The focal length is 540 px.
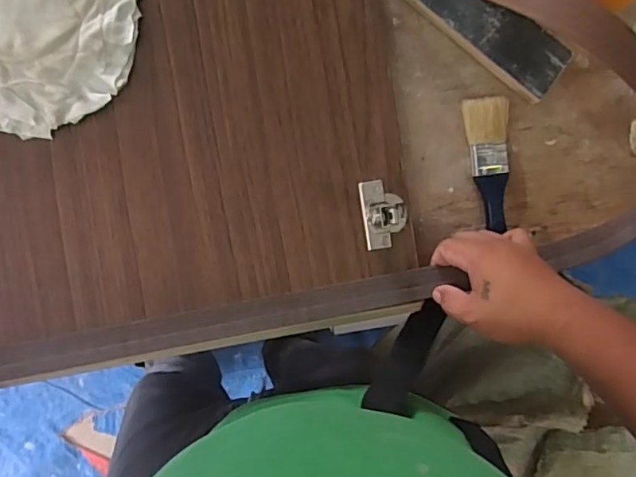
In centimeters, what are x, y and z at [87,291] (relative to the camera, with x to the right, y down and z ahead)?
(-19.6, 4.5, 46.5)

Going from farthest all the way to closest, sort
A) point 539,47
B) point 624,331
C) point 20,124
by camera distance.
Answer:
point 539,47
point 20,124
point 624,331

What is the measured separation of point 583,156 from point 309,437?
402 mm

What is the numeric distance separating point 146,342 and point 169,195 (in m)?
0.129

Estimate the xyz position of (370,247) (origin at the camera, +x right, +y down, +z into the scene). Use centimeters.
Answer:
(4.9, 0.8, 49.0)

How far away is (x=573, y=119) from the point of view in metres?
0.527

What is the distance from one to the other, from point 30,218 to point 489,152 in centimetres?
41.3

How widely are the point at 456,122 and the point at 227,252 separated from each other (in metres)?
0.251

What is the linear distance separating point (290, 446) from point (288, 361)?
81.9cm

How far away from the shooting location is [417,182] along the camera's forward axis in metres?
0.515

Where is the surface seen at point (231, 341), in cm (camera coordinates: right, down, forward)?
(-7.8, 9.2, 48.8)

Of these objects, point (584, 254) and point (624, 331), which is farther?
point (584, 254)

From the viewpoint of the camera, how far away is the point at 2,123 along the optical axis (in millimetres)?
450

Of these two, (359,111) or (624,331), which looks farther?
(359,111)

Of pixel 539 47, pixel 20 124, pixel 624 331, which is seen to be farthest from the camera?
pixel 539 47

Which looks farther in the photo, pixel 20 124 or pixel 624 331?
pixel 20 124

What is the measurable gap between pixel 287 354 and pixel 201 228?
2.245 feet

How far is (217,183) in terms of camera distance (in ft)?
1.554

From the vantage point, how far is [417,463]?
28.6 centimetres

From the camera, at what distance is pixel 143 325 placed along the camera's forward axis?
47.1 centimetres

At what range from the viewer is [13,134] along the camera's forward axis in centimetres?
45.6

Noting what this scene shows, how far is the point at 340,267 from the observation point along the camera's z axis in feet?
1.601

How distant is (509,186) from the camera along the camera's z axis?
1.722 ft
